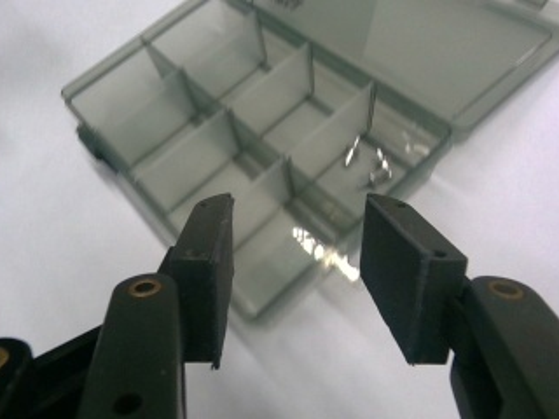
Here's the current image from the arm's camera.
Q: Locate the box and estimate the distance from the camera (cm).
A: (261, 147), 21 cm
